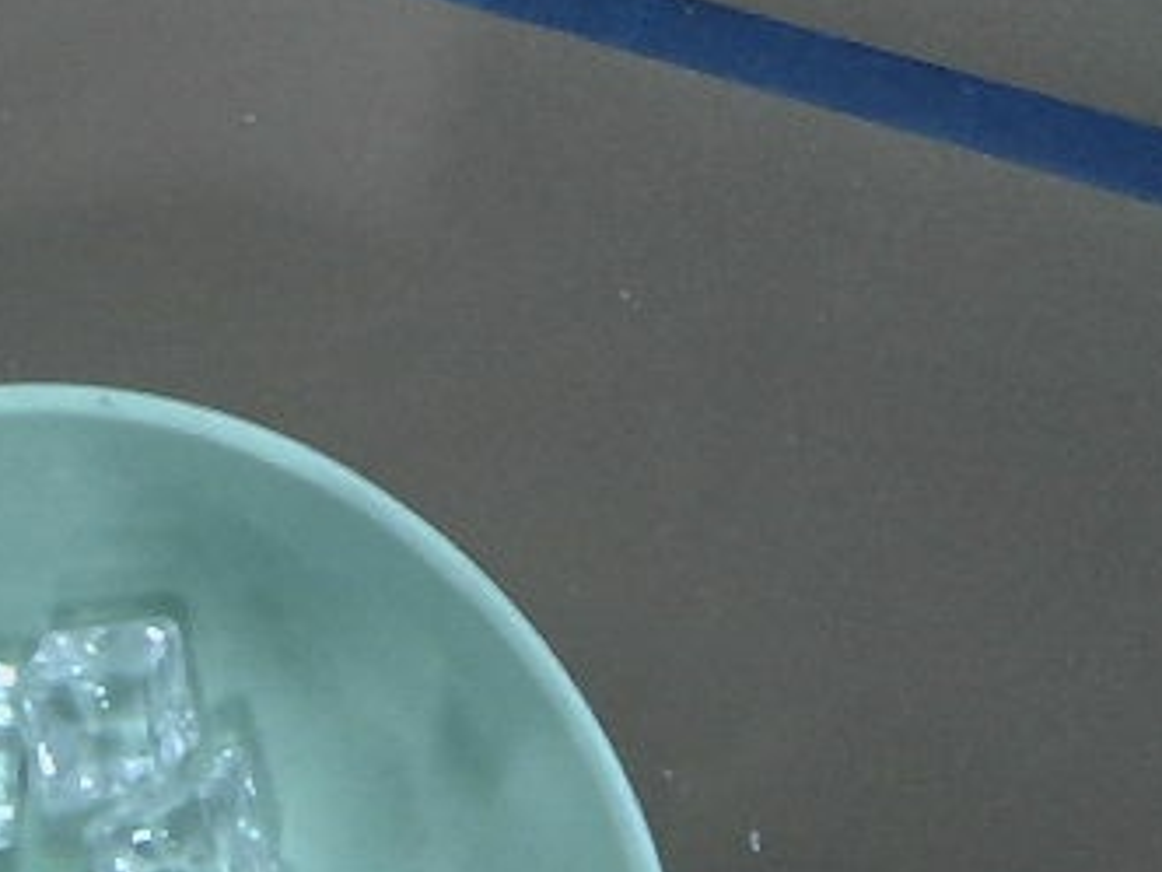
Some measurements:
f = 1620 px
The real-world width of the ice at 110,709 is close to 22 millimeters.
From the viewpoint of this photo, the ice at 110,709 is 214 millimeters away.
